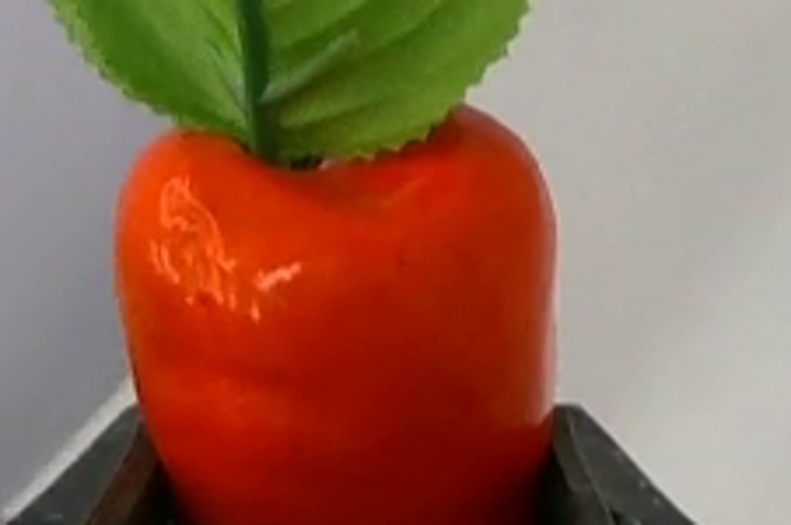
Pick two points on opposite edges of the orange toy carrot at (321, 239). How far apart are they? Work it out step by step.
True size ~ 3.8 cm
Edges: (117, 257), (550, 220)
Size in the image = sqrt((550 - 117)**2 + (257 - 220)**2) = 435 px
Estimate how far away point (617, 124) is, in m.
0.660
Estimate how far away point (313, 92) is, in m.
0.111
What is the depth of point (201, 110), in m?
0.113
